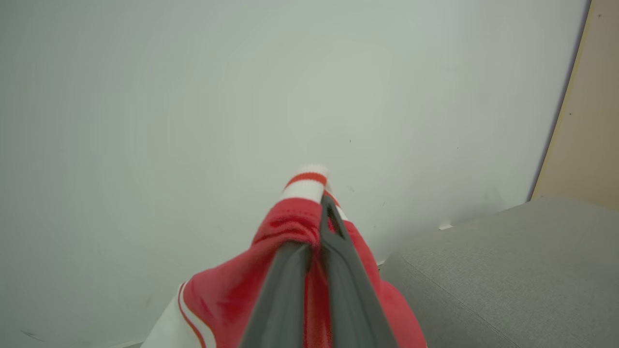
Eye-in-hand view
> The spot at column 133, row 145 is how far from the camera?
0.501 metres, roughly.
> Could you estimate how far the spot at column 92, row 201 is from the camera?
It's 0.497 metres away.
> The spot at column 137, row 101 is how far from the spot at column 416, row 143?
Straight line: 0.841 metres.
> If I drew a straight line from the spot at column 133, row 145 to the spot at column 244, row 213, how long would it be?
roughly 0.305 metres
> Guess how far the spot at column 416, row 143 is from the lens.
Roughly 0.858 metres.
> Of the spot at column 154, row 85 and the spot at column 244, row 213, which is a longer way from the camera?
Farther: the spot at column 244, row 213
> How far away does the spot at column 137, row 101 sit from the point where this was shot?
The depth is 0.481 metres.
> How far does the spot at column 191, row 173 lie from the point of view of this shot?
The depth is 0.569 metres.
